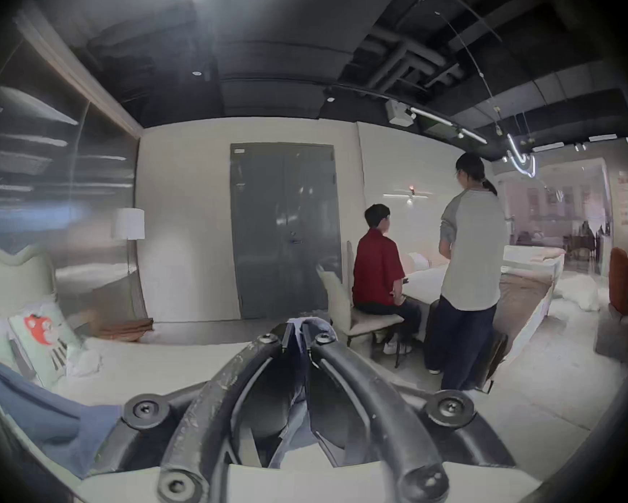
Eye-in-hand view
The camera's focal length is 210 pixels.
Compute the depth of point (x=214, y=123) in camera coordinates. Use meters. Number only.

2.18

Camera-to-point (x=263, y=352) range (meters)? Number only.

0.08

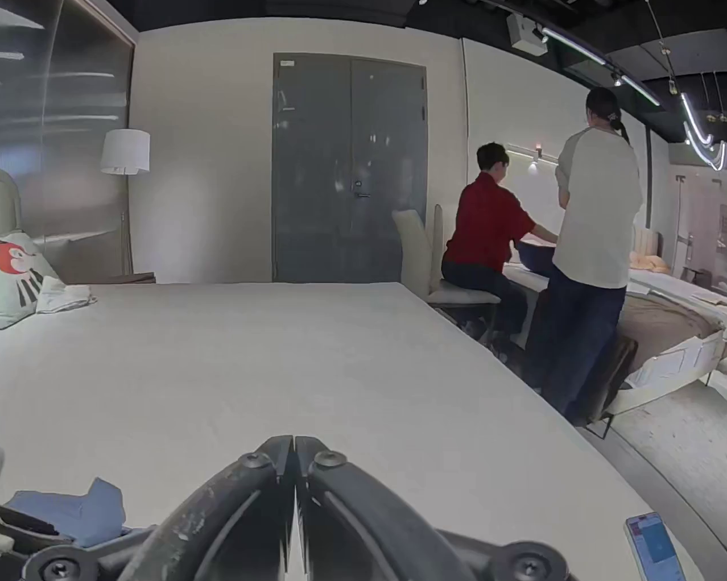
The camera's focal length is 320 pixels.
Compute the depth of point (x=525, y=471) in camera coordinates. Use meters. Number only.

0.38

Camera-to-point (x=254, y=324) range (meters)? Number only.

0.83

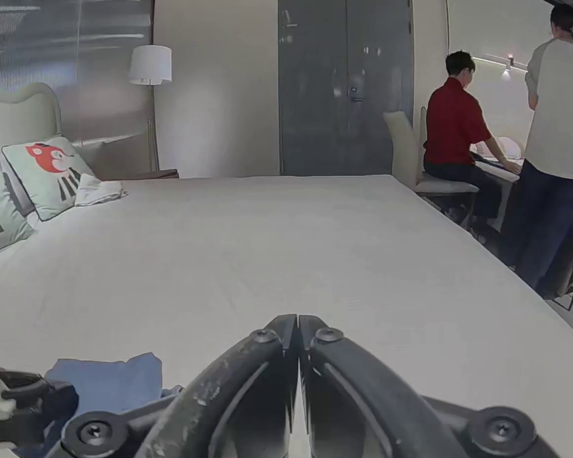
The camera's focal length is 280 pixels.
Compute the depth of point (x=440, y=142) in camera coordinates. Use meters. Number only.

1.49

Camera-to-point (x=158, y=140) range (meters)? Number only.

2.72

